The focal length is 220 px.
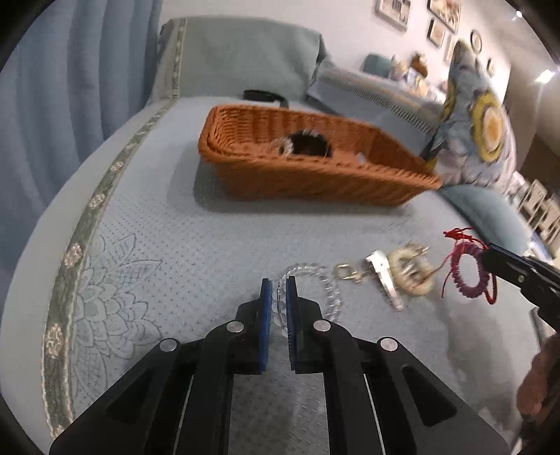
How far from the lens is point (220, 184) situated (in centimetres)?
23.1

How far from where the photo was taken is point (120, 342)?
0.319ft

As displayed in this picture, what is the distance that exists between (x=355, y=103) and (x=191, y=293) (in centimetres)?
79.0

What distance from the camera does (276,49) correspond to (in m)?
0.748

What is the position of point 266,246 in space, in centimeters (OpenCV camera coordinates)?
(-1.1, 1.3, 17.7)

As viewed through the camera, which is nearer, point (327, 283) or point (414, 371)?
point (414, 371)

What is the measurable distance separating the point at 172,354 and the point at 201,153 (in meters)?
0.146

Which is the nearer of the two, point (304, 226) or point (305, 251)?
point (305, 251)

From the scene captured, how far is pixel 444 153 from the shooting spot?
1.143 feet

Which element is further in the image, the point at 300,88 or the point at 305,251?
the point at 300,88

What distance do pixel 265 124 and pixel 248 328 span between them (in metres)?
0.298

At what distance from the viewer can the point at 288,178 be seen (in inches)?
7.35

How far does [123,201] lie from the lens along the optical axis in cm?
19.0

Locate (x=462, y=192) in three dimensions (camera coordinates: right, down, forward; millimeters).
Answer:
(413, -88, 350)

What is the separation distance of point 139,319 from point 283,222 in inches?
5.81

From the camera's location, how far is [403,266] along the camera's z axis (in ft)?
0.595

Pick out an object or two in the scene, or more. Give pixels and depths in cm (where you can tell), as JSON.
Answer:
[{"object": "gold clasp", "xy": [345, 271], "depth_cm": 17.1}, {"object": "silver clip", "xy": [383, 276], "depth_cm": 16.6}, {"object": "clear bead bracelet", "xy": [325, 283]}, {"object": "purple bracelet", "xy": [469, 270]}, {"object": "orange wicker basket", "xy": [266, 171], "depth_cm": 17.3}, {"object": "cream ring bracelet", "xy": [411, 271]}]

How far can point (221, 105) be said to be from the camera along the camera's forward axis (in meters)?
0.265
